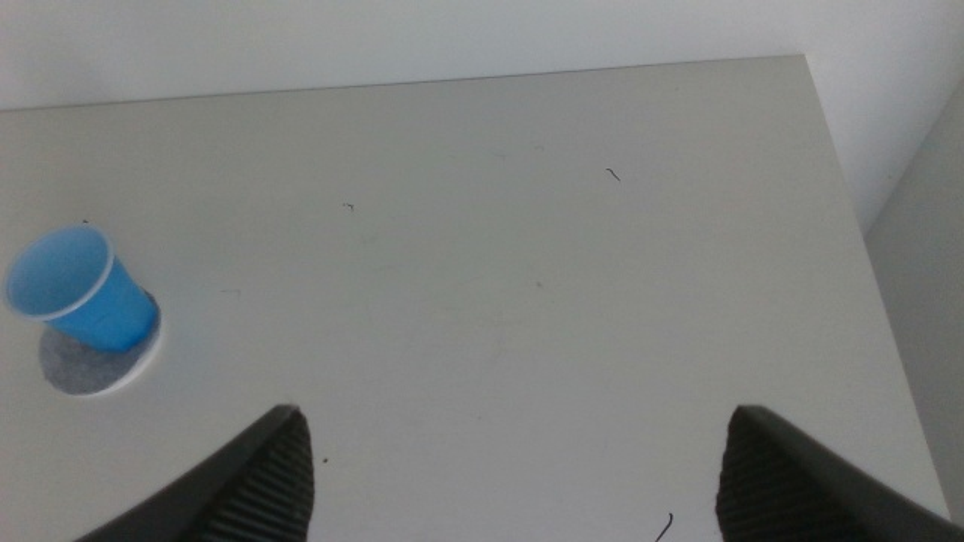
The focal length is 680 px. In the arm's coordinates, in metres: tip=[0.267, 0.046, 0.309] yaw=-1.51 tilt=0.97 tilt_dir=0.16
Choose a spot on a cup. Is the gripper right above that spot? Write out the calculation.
Cup: at (80, 291)
Spot straight below the gripper: below the image
Offset right in the image ≈ -0.299 m
Offset up in the image ≈ 0.197 m
Image right, in the arm's axes = (cos(yaw), sin(yaw)) = (cos(-1.51), sin(-1.51)) = (0.061, -0.998)
Image up, in the arm's axes = (-sin(yaw), cos(yaw)) = (0.998, 0.061)
Move = offset right × image right + offset up × image up = -0.299 × (0.061, -0.998) + 0.197 × (0.998, 0.061) = (0.178, 0.310) m
Target = tip + move = (0.267, 0.046) + (0.178, 0.310) = (0.445, 0.356) m
Length of the move = √(0.178² + 0.310²) = 0.357 m
Lined up (within 0.02 m)? 0.357 ≥ 0.02, so no
